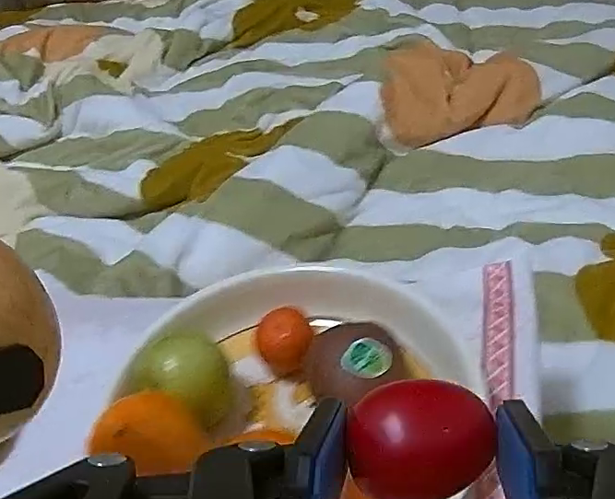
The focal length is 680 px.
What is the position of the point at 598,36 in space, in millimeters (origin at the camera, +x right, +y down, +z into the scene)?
(427, -323, 931)

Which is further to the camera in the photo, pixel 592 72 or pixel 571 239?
pixel 592 72

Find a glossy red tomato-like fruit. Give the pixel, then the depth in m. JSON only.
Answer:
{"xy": [422, 442], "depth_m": 0.124}

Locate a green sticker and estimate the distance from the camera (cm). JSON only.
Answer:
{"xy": [358, 364], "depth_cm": 32.9}

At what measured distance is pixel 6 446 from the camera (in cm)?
38.2

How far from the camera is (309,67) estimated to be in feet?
3.334

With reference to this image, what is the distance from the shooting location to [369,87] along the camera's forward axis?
855 mm

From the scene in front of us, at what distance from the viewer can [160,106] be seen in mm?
1003

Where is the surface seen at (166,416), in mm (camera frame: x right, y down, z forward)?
(-65, 74, 300)

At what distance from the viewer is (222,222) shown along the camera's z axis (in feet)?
2.362

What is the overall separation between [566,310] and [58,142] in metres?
0.781

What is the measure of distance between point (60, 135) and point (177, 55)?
0.801 ft

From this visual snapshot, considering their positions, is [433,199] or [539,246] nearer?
[539,246]

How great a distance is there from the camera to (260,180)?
0.760 m

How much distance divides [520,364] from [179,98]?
78.4cm

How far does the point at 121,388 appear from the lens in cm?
36.2

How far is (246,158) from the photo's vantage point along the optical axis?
0.830 meters

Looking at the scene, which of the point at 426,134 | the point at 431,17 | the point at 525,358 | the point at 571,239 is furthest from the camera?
the point at 431,17

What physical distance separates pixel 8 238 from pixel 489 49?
0.749 meters
